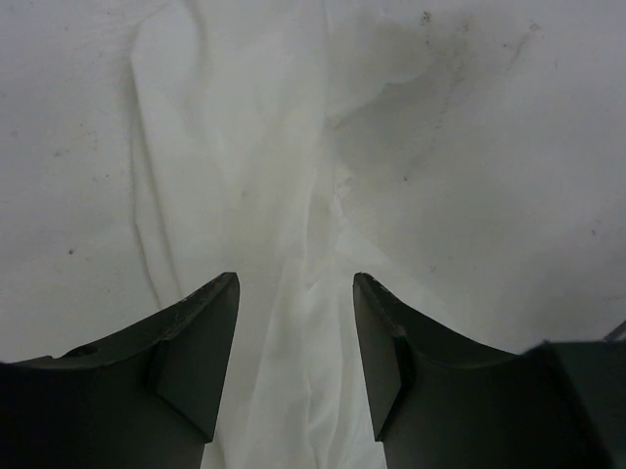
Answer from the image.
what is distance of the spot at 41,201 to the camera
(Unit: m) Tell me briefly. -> About 0.184 m from the camera.
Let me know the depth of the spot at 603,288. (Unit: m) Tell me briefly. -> I'd estimate 0.294 m.
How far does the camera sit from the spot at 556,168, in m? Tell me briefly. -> Somewhere near 0.288 m.
